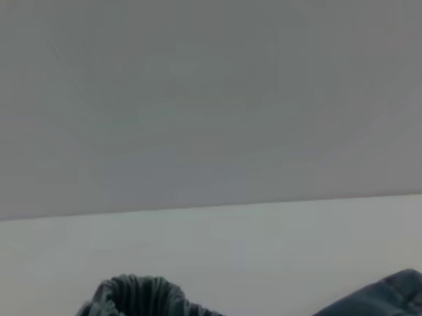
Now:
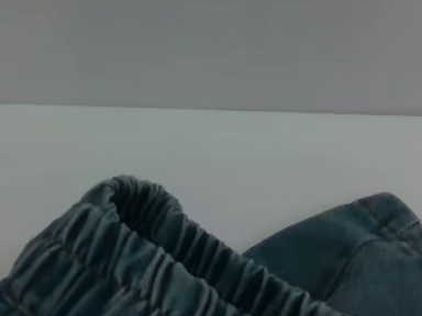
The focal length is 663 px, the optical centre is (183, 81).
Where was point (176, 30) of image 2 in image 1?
[200, 134]
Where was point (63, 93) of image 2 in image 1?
[100, 202]
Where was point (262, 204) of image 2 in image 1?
[295, 291]
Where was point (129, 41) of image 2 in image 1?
[158, 148]
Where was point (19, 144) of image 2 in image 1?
[63, 253]
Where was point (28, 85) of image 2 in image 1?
[67, 196]
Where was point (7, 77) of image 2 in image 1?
[48, 191]
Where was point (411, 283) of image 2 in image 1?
out of view
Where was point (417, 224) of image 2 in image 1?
out of view
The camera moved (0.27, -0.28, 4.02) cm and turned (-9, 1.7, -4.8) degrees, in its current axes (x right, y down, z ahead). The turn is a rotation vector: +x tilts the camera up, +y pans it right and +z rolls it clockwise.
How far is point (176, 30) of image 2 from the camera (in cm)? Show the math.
In image 1: (200, 134)
Lens distortion: small
Corrected for the turn = (200, 134) rotated by (9, -1.7, 4.8) degrees = (180, 30)
Disparity in x = 180 - 176 = 4 px, too small to triangulate
Depth by eye ≈ 39.1 cm
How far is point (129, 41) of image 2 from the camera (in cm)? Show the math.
In image 1: (158, 148)
Lens distortion: small
Corrected for the turn = (158, 148) rotated by (9, -1.7, 4.8) degrees = (137, 41)
Disparity in x = 137 - 129 = 8 px, too small to triangulate
Depth by eye ≈ 40.2 cm
